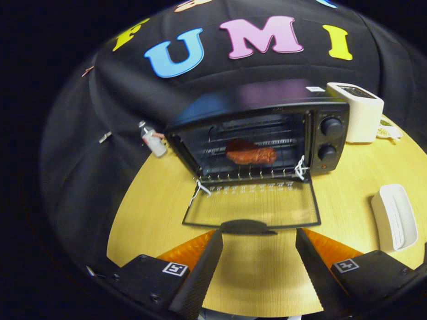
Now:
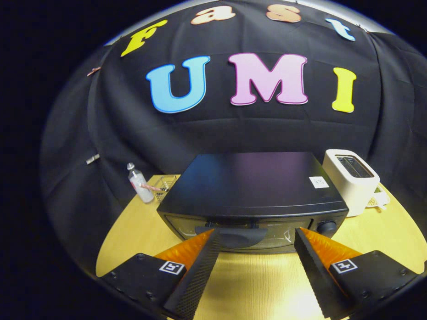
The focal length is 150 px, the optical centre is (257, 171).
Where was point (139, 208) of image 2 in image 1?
[152, 164]
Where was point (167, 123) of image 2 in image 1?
[172, 86]
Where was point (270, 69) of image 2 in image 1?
[260, 28]
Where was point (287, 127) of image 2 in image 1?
[289, 73]
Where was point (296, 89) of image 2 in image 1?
[290, 41]
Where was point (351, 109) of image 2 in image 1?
[349, 57]
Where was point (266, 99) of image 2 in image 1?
[263, 50]
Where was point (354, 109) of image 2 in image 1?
[353, 57]
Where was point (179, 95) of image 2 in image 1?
[179, 61]
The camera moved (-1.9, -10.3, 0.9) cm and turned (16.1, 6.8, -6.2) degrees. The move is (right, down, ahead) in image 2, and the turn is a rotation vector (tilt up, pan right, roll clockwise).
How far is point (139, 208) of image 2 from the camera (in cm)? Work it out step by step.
In image 1: (152, 164)
Lens distortion: too large to triangulate
Estimated depth ≈ 42.8 cm
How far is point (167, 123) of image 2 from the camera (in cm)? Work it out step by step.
In image 1: (172, 86)
Lens distortion: too large to triangulate
Estimated depth ≈ 62.7 cm
